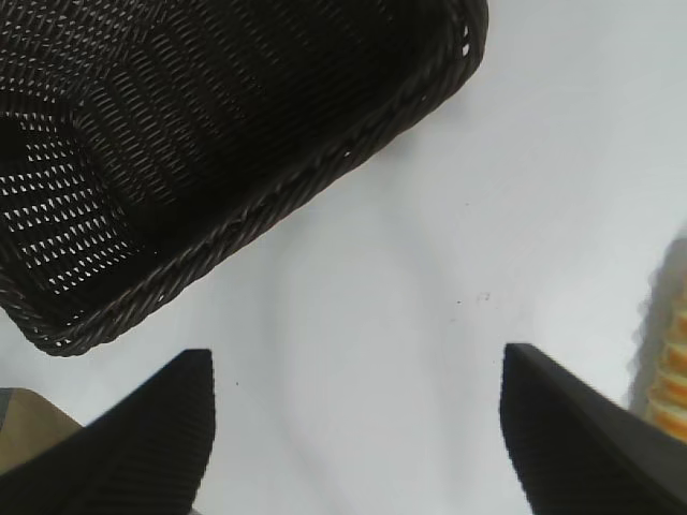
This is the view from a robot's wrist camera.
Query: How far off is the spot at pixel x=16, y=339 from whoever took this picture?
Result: roughly 40.6cm
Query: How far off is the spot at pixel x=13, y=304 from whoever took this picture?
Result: roughly 29.8cm
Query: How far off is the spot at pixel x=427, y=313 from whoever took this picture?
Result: roughly 33.2cm
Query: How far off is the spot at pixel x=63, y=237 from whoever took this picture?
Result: roughly 33.3cm
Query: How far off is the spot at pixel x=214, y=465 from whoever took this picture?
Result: roughly 37.1cm
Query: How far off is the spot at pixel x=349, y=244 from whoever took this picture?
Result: roughly 34.2cm
